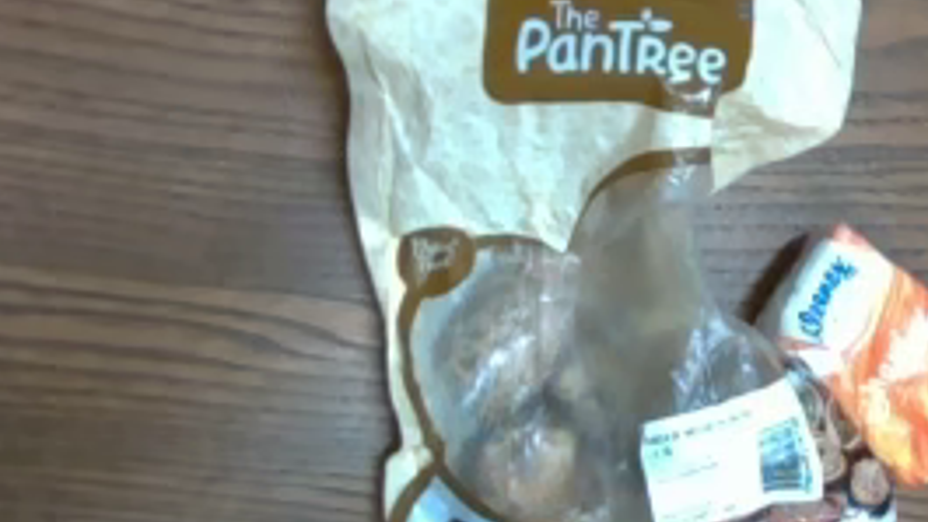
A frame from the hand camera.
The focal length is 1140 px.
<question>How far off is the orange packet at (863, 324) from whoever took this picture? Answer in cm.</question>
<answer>34.5 centimeters</answer>
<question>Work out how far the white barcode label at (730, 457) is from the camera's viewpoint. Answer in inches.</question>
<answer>12.1 inches</answer>
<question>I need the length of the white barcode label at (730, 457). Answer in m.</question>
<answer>0.047 meters</answer>
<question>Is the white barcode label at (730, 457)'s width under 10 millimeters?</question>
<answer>no</answer>
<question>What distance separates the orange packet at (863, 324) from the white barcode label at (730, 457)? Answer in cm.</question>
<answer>6.9 centimeters</answer>
